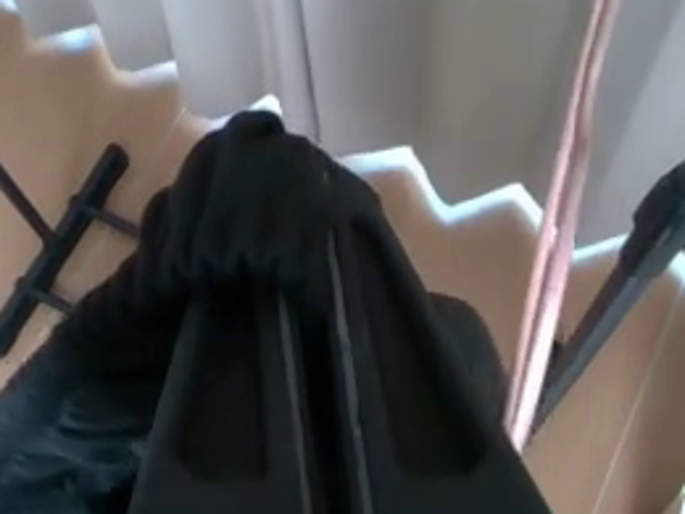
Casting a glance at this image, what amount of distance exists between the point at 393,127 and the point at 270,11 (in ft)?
1.028

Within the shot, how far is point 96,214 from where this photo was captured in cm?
137.9

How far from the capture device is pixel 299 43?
115.3cm

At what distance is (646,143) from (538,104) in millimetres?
158

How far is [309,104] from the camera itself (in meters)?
1.288

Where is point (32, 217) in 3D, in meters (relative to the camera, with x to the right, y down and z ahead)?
(-0.465, -0.059, 1.244)

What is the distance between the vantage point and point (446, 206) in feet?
4.565

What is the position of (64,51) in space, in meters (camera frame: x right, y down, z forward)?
(-0.516, -0.382, 1.541)

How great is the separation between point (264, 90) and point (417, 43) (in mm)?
349

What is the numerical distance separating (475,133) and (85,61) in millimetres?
749

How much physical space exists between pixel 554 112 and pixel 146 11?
2.121 feet

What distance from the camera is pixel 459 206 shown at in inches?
54.75

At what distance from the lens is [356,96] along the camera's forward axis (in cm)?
126.0

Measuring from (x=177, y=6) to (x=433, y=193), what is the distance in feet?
1.632

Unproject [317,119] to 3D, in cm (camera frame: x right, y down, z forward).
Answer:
(-4.0, -20.8, 131.2)

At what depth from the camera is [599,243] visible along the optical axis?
4.375 feet

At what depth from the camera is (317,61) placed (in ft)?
3.881

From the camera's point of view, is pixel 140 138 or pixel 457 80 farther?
pixel 140 138

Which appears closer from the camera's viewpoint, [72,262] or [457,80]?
[457,80]

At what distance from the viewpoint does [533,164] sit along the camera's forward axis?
1.303m
